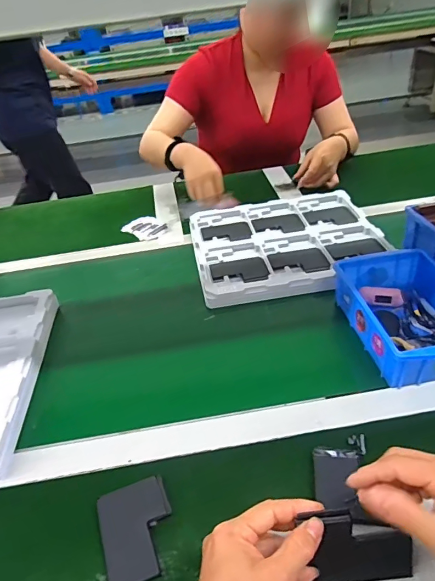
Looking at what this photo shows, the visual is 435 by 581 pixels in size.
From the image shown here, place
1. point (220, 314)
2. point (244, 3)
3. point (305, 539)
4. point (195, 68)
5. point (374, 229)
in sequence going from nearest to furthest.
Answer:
point (305, 539), point (220, 314), point (374, 229), point (244, 3), point (195, 68)

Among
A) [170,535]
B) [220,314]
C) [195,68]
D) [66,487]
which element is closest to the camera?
[170,535]

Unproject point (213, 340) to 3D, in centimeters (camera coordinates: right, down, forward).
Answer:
(-0.7, 7.5, 63.3)

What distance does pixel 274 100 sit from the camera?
109.5cm

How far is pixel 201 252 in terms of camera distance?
73.3 centimetres

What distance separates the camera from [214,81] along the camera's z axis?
1.05 metres

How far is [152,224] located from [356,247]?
39.8 cm

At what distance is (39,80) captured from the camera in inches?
71.05

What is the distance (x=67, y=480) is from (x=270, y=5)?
0.98 metres

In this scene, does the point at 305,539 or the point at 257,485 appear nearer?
the point at 305,539

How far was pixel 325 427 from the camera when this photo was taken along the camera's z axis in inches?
17.94

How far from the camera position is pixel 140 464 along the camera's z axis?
436 millimetres

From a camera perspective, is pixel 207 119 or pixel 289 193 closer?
pixel 289 193

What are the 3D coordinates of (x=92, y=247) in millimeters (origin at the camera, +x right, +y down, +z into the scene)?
(-241, -82, 818)

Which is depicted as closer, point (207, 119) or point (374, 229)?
point (374, 229)

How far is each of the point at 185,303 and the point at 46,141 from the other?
63.13 inches

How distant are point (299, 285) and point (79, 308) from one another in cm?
35.3

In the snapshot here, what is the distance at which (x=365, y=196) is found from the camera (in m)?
1.36

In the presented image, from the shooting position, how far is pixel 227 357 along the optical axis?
2.076 feet

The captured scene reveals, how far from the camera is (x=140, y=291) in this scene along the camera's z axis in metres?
0.70

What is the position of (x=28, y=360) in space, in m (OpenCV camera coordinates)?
(-0.245, 0.091, 0.539)

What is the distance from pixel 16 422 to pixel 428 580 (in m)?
0.43

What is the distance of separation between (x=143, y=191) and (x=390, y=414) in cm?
76.1
